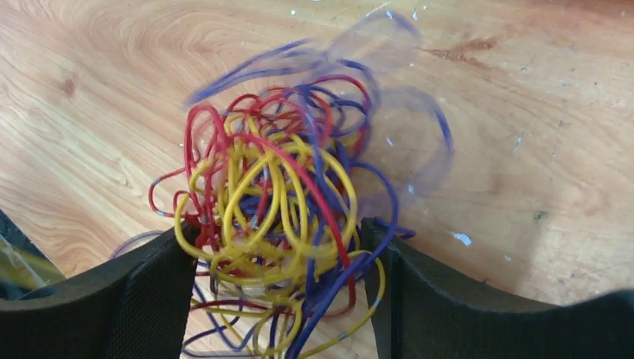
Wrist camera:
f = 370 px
point (300, 330) depth value - 12.0 cm.
point (374, 5) depth estimate - 16.3 cm.
camera-to-point (205, 347) distance - 18.4 cm.
point (337, 311) depth - 15.6 cm.
distance point (300, 330) to point (337, 311) - 4.0 cm.
farther item, point (614, 230) vs point (457, 4) - Point (457, 4).
estimated depth of point (3, 115) - 29.6 cm.
straight-line distance point (457, 4) to point (374, 5) - 3.4 cm.
